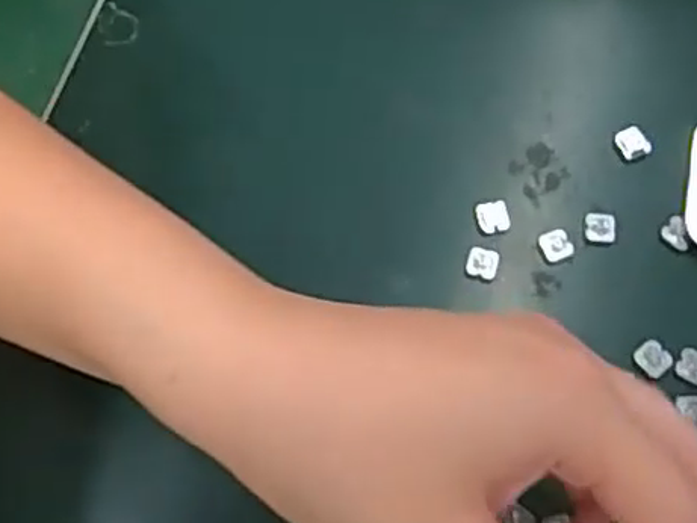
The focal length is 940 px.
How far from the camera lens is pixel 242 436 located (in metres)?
0.20

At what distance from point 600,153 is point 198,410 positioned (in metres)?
0.19

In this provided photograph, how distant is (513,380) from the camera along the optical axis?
0.20 meters

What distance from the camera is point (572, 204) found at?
32.9 centimetres

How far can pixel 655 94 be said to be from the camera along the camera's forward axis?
34.4 centimetres

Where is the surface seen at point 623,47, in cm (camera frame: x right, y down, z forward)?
(10.3, -8.0, 35.2)

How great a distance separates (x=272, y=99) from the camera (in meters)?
0.35

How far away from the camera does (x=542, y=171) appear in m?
0.34

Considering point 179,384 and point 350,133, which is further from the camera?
point 350,133

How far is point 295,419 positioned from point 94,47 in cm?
21.2

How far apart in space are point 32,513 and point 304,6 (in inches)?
8.19

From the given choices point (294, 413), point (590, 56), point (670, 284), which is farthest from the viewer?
point (590, 56)

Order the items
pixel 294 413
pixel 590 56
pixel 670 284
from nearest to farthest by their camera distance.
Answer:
pixel 294 413
pixel 670 284
pixel 590 56

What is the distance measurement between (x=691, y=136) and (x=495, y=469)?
0.19 metres

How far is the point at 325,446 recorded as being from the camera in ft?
0.65

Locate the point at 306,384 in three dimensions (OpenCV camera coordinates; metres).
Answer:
(-0.009, 0.026, 0.200)

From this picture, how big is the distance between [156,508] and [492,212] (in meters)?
0.15

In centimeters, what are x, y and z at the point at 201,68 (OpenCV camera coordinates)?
(-5.5, -7.3, 35.5)

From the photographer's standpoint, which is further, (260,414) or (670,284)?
(670,284)

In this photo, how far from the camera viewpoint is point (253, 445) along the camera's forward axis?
20.4cm

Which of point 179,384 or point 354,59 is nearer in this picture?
point 179,384

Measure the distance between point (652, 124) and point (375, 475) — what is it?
201mm

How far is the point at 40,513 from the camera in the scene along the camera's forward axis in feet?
0.99
